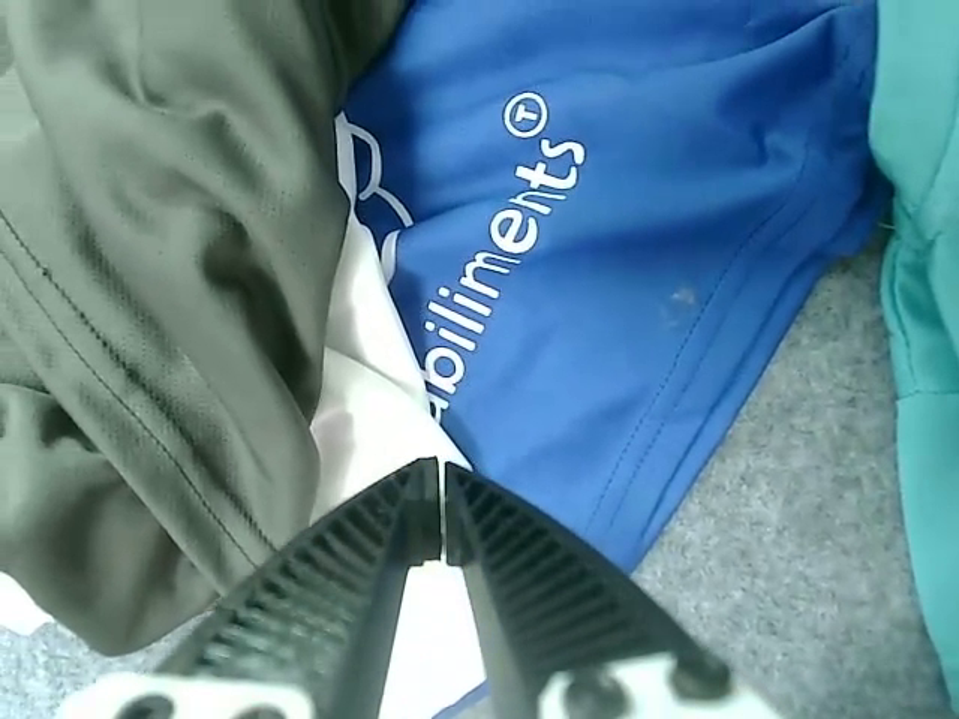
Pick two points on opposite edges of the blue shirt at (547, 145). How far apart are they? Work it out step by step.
True size: about 14.0 cm
Edges: (396, 39), (793, 319)
Size in pixels = sqrt((793 - 396)^2 + (319 - 39)^2) = 486 px
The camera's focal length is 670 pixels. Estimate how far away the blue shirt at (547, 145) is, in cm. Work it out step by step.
Distance = focal length * true size / size in pixels = 670 * 14.0 / 486 = 19.3 cm
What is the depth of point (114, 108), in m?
0.156
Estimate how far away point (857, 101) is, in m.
0.179
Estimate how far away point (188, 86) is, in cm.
15.8
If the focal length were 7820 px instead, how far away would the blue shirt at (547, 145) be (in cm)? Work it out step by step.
Distance = focal length * true size / size in pixels = 7820 * 14.0 / 486 = 225.3 cm
